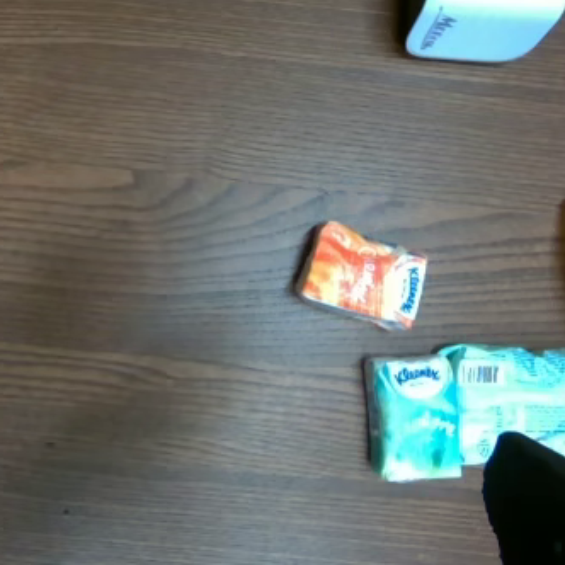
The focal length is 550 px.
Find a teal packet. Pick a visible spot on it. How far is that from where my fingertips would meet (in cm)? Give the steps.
Where the fingertips would meet: at (218, 456), depth ≈ 9.5 cm
Teal packet: at (409, 383), depth ≈ 34.6 cm
Ahead = object depth − fingertip depth = 34.6 − 9.5 = 25.1 cm
Right of the fingertips ≈ 11.7 cm
Down from the fingertips ≈ 4.3 cm
Total distance = √(ahead² + right² + down²) = √(25.1² + 11.7² + 4.3²) = 28.0 cm
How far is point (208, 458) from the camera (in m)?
0.36
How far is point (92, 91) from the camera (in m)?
0.38
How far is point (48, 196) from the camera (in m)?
0.37
